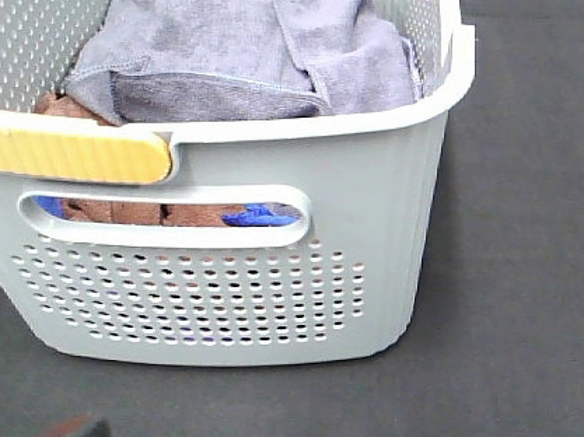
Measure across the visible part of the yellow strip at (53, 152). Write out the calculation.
Physical span: about 2.5 cm
Edges: (51, 179), (58, 116)
Span in pixels = sqrt((58 - 51)^2 + (179 - 116)^2) = 63 px
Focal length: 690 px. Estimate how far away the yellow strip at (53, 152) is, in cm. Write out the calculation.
Depth = focal length * physical span / span in pixels = 690 * 2.5 / 63 = 27.4 cm
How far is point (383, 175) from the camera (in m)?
0.291
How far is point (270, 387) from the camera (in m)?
0.408
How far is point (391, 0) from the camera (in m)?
0.569
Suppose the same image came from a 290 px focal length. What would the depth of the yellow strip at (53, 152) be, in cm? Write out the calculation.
Depth = focal length * physical span / span in pixels = 290 * 2.5 / 63 = 11.5 cm
